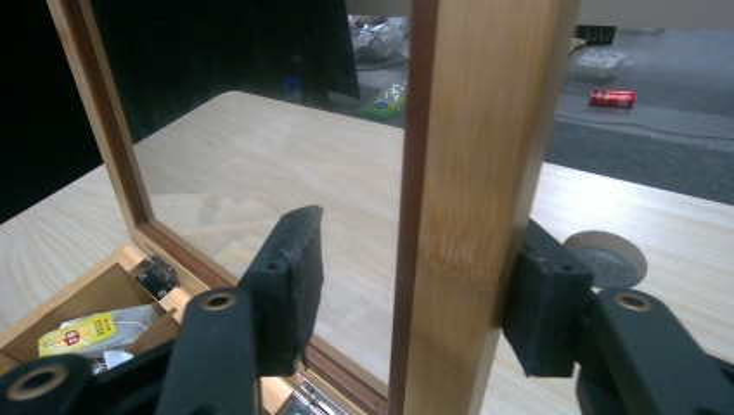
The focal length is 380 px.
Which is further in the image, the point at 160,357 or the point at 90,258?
the point at 90,258

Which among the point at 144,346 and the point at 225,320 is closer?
the point at 225,320

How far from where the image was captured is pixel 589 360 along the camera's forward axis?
67 millimetres

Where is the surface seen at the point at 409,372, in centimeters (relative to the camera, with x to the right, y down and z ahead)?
(0.9, 3.6, 8.2)

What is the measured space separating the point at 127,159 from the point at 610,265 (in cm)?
30.8

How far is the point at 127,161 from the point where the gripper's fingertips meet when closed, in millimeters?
172

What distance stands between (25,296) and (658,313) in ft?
1.465

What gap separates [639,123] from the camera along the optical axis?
4.328 feet

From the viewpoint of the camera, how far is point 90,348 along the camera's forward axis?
0.627ft

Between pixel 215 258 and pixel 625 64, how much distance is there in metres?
1.955

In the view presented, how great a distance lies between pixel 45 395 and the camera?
0.162 ft

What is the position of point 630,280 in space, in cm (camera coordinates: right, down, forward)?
(16.9, 4.7, 23.9)

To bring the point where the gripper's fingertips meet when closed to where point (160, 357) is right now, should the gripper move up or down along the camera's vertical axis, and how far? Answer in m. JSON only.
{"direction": "down", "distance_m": 0.019}

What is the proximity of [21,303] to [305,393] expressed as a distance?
331 millimetres

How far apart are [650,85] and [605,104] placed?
0.728 ft

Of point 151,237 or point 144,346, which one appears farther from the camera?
point 151,237

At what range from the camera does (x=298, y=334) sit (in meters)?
0.075

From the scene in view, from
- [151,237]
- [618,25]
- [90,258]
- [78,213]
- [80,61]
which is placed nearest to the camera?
[80,61]

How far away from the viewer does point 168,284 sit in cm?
20.8

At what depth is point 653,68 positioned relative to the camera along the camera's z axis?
1.544m

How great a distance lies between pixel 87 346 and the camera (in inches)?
7.56

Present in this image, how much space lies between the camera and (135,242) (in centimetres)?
23.3

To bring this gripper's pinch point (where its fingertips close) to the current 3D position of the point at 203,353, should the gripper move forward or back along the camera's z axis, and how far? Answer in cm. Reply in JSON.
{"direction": "back", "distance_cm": 5.7}

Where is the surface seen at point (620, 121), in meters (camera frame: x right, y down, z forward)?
(0.915, -0.308, 1.344)

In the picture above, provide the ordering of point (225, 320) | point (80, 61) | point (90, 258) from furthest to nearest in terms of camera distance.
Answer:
1. point (90, 258)
2. point (80, 61)
3. point (225, 320)

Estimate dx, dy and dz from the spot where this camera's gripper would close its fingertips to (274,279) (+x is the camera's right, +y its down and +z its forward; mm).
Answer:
(-26, 7, -42)

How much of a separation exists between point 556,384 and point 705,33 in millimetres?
2199
